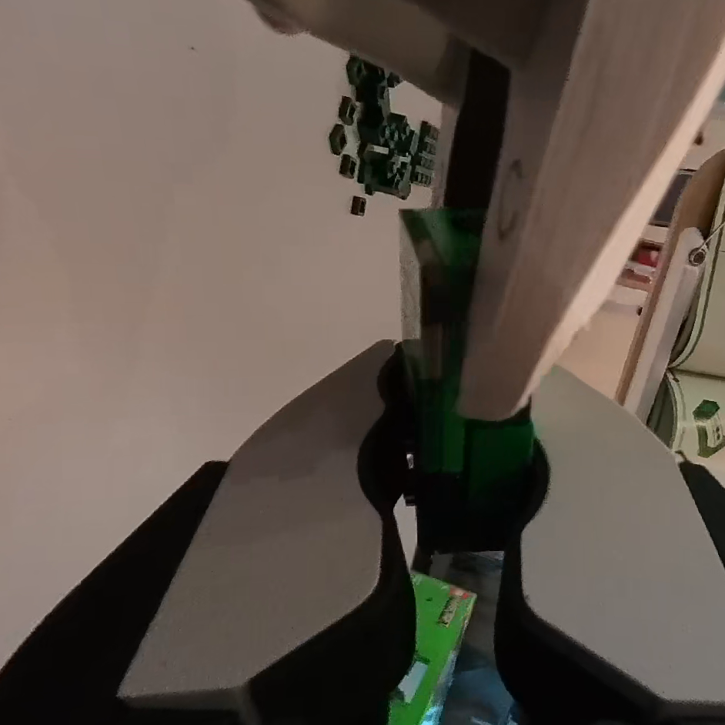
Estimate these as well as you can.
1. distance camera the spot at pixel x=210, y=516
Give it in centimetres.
Roughly 8.7 centimetres
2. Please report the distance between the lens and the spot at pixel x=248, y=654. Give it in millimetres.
Roughly 67 millimetres
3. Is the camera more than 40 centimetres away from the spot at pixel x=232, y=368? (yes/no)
No
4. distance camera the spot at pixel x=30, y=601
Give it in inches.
Roughly 6.5 inches
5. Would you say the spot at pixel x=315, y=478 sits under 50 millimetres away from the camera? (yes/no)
No
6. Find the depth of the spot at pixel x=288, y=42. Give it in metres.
Roughly 0.205 metres
